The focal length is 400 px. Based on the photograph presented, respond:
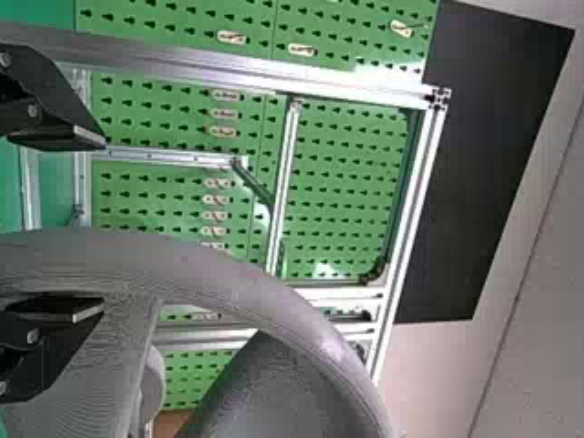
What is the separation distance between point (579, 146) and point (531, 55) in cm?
47.5

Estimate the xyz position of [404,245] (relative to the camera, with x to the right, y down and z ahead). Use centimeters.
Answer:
(10.7, 2.6, 38.6)

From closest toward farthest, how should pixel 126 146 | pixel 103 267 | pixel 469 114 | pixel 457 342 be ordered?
1. pixel 103 267
2. pixel 126 146
3. pixel 469 114
4. pixel 457 342

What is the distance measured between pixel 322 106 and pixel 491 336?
146.0 centimetres

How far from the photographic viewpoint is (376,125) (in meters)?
1.273

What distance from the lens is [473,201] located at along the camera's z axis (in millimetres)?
1599

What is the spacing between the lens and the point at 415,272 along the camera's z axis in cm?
162.5

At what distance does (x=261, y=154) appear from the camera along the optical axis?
1.181 meters

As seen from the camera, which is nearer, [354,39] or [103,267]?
[103,267]

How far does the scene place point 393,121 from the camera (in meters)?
1.287

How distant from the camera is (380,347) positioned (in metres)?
0.418

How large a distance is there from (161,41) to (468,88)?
103.7cm

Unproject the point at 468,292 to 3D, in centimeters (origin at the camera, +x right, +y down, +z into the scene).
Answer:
(77.0, 32.6, 177.4)

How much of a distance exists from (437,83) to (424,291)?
828mm

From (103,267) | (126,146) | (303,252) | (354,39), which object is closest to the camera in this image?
(103,267)

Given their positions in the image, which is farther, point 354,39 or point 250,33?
point 354,39

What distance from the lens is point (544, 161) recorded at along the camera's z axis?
1670mm

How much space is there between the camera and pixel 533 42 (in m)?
1.442

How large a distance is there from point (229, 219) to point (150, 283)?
110.0cm

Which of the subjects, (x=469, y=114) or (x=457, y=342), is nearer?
(x=469, y=114)

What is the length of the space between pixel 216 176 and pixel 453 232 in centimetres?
100.4

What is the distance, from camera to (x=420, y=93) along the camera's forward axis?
343mm

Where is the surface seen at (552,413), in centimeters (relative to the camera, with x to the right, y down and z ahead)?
(114.6, 86.1, 179.7)
